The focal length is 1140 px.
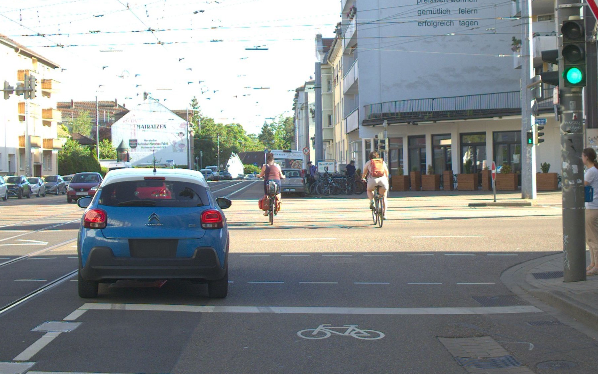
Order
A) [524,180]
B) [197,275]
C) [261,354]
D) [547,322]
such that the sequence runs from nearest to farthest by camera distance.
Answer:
[261,354]
[547,322]
[197,275]
[524,180]

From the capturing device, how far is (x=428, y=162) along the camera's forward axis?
6371 centimetres

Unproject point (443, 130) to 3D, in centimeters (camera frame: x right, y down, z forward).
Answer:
(789, -308, 6228)

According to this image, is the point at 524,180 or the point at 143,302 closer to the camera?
the point at 143,302

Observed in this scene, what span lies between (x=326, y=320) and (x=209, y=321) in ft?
3.91

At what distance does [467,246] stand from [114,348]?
11954 mm

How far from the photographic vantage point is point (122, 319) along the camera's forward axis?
1135 centimetres

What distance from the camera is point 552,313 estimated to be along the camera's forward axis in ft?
39.6

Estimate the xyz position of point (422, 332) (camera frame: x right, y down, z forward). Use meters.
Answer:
(1.18, 1.38, 10.90)

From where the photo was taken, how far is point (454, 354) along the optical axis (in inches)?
383

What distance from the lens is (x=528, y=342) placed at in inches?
406

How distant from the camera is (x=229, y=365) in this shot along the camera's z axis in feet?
29.5

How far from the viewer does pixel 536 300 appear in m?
13.2

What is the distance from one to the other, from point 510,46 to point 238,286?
5237 cm

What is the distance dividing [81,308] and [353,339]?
3.37 m

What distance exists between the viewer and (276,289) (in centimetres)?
1426

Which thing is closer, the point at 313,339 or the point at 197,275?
the point at 313,339

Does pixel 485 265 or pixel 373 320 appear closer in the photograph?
pixel 373 320

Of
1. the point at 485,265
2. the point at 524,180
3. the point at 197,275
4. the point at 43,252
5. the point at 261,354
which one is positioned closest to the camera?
the point at 261,354

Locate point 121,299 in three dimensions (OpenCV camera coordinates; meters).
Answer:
(-2.03, 1.28, 13.08)

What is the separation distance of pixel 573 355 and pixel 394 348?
1518mm

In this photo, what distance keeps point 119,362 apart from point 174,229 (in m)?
3.37

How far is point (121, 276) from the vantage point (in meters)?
12.1
